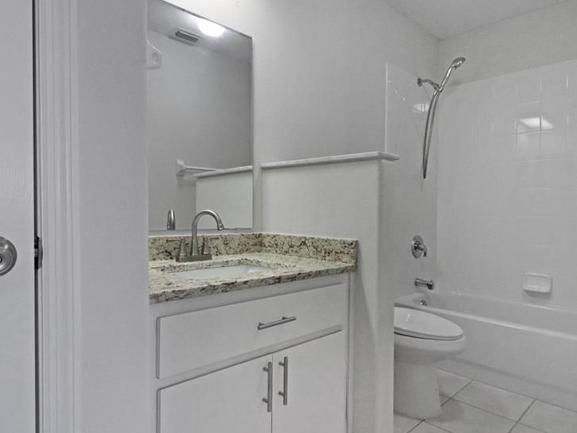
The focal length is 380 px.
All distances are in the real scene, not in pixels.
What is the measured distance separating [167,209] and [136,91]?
2.94 ft

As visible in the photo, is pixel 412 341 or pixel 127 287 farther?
pixel 412 341

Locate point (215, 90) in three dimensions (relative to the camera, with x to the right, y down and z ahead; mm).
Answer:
(-341, -586, 1784)

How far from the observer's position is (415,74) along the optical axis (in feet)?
9.38

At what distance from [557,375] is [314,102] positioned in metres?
2.01

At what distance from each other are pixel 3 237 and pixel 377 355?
1302mm

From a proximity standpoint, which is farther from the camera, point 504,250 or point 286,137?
point 504,250

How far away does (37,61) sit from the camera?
705mm

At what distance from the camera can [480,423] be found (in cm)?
194

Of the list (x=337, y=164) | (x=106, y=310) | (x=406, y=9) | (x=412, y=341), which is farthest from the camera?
(x=406, y=9)

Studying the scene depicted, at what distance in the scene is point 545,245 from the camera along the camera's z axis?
262 centimetres

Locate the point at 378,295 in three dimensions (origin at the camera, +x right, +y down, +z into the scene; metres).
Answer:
(0.36, 0.31, 1.52)

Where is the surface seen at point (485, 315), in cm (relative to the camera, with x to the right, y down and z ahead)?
(145, 73, 282)

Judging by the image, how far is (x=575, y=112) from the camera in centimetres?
251

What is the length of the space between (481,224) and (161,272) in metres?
2.45

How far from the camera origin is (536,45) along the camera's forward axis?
2670 mm

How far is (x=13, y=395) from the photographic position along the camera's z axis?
0.70 meters

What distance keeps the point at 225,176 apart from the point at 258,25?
778 millimetres

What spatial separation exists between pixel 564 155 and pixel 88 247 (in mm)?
2913

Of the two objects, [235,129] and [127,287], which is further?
[235,129]

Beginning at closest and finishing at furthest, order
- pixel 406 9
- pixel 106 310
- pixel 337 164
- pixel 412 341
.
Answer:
pixel 106 310 → pixel 337 164 → pixel 412 341 → pixel 406 9

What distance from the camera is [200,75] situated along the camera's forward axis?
1727 mm

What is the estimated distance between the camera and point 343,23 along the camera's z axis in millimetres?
2311
